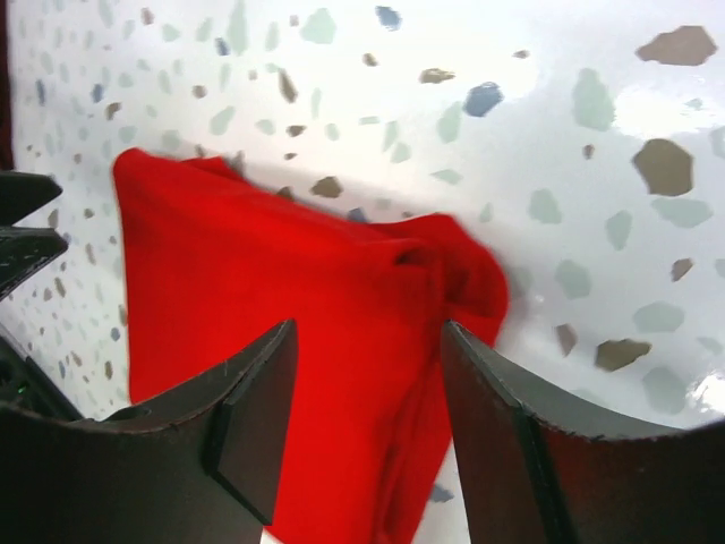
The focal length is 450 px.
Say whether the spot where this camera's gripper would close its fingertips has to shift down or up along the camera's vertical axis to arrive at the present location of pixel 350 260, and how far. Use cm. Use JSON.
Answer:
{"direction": "up", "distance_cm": 2.6}

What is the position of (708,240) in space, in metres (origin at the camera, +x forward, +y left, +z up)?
(0.149, -0.114, 0.013)

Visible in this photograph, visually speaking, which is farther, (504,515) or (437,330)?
(437,330)

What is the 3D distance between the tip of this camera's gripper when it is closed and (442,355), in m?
0.026

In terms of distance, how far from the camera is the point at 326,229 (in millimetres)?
194

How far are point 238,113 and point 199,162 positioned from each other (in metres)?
0.038

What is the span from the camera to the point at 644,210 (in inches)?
6.19

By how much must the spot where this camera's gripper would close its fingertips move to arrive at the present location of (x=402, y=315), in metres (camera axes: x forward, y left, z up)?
(0.033, -0.014, 0.003)

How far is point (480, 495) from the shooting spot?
9.7 centimetres

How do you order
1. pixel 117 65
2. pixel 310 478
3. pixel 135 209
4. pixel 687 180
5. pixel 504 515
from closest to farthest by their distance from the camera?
pixel 504 515 → pixel 687 180 → pixel 310 478 → pixel 135 209 → pixel 117 65

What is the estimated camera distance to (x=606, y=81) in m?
0.155

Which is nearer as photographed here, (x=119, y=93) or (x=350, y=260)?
(x=350, y=260)

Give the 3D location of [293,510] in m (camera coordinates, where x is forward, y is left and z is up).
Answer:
(0.229, 0.040, -0.120)

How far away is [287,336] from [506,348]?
0.107 metres

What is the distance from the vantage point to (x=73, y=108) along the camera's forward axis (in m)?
0.347

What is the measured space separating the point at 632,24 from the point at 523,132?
47mm

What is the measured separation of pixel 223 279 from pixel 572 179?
176 millimetres

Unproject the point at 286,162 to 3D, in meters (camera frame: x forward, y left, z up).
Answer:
(0.241, 0.046, 0.063)

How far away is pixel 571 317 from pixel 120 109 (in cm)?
32.2

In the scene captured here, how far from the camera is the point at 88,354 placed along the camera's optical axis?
42.1 cm

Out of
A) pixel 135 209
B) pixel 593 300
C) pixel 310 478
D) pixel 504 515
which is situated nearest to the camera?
pixel 504 515

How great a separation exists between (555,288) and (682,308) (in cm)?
4.3

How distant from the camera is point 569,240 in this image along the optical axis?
0.173 m

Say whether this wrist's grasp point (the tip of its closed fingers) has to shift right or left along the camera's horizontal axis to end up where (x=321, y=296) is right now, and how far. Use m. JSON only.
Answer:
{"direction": "left", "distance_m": 0.021}

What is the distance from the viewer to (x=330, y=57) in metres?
0.213

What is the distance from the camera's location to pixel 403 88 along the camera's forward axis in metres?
0.196

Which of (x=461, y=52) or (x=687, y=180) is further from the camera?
(x=461, y=52)
